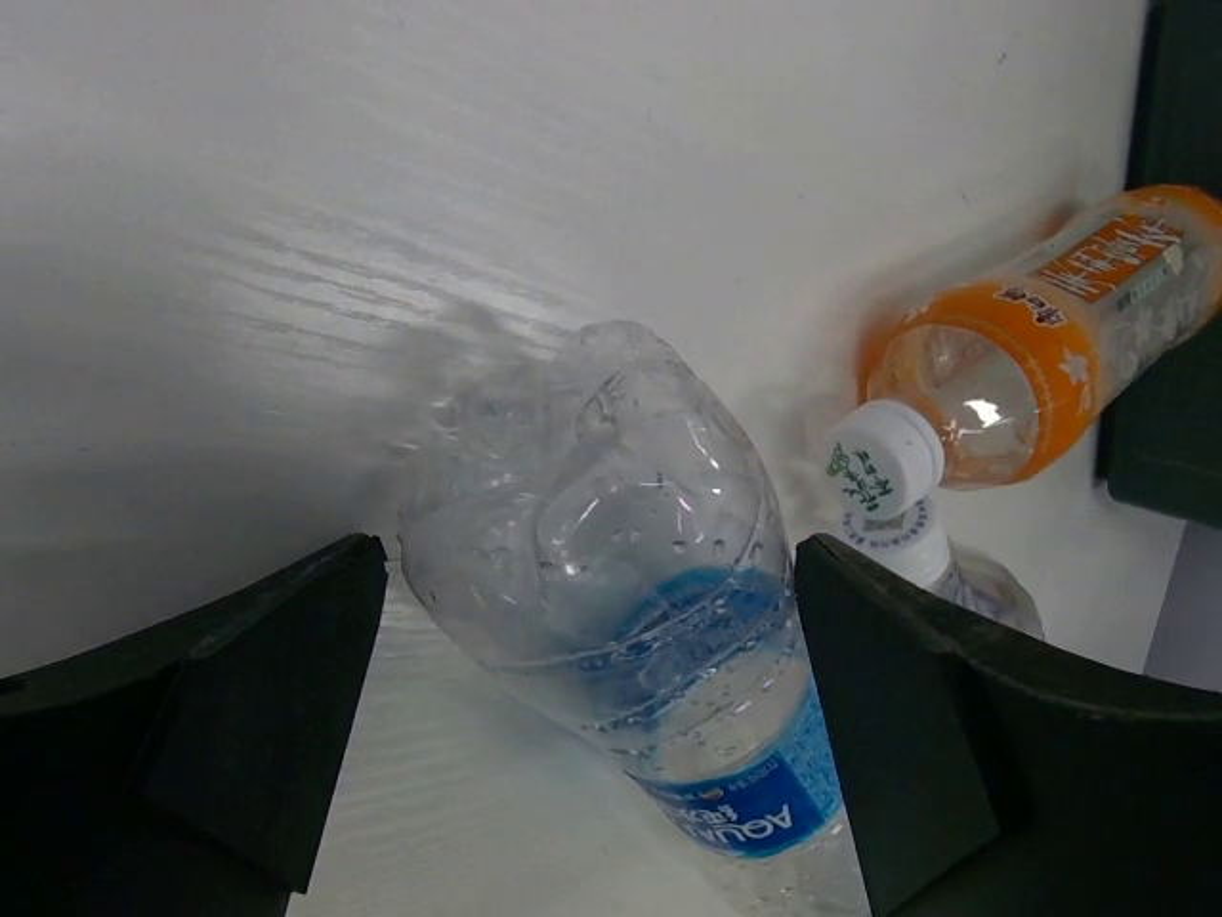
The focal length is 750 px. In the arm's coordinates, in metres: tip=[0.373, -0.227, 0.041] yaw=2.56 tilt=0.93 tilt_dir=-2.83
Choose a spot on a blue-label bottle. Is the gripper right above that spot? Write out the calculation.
Blue-label bottle: pixel (631, 612)
Spot straight below the gripper: (587, 550)
Gap right in the image ≈ -0.004 m
Gap up in the image ≈ -0.007 m
Image right, in the arm's axes = (cos(yaw), sin(yaw)) = (cos(2.56), sin(2.56)) = (-0.836, 0.549)
Image up, in the arm's axes = (-sin(yaw), cos(yaw)) = (-0.549, -0.836)
Move = gap right · image right + gap up · image up = -0.004 · (-0.836, 0.549) + (-0.007) · (-0.549, -0.836) = (0.007, 0.004) m
New position = tip + move = (0.373, -0.227) + (0.007, 0.004) = (0.380, -0.223) m
Length of the move = √(0.007² + 0.004²) = 0.008 m
Lined up (within 0.02 m)? 0.008 < 0.02, so yes
